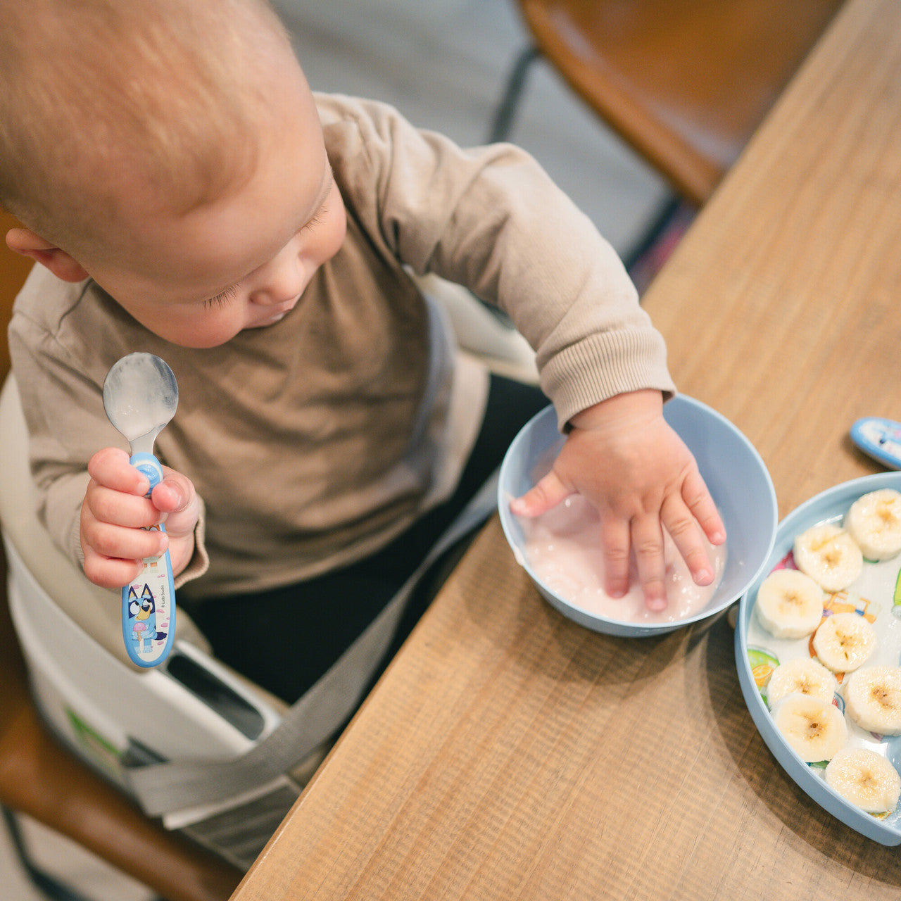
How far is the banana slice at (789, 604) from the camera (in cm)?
49.0
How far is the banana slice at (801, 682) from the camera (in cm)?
46.8
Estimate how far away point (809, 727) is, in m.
0.450
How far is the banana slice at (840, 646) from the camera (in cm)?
48.4
